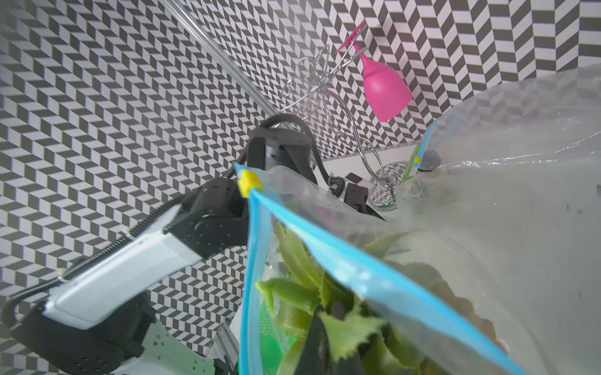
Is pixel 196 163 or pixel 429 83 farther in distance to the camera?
pixel 196 163

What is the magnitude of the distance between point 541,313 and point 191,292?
85.1 centimetres

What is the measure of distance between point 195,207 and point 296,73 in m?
0.56

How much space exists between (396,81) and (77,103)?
0.80 meters

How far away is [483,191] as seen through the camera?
399 millimetres

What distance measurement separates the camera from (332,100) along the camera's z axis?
653 mm

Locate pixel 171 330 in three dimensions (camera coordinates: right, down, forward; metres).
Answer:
(-0.459, 0.414, 0.682)

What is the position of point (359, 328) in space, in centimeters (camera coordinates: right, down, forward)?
(1.7, 4.5, 7.6)

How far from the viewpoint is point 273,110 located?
33.86 inches

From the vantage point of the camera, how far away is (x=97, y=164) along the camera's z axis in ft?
1.91

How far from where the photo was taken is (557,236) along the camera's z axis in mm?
293

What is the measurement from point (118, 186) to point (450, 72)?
35.52 inches

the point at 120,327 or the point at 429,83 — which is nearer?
the point at 120,327

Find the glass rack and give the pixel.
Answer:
[385, 181]

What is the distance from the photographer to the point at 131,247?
0.22m

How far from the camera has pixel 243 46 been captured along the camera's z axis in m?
0.67

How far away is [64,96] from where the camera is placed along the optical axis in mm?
542
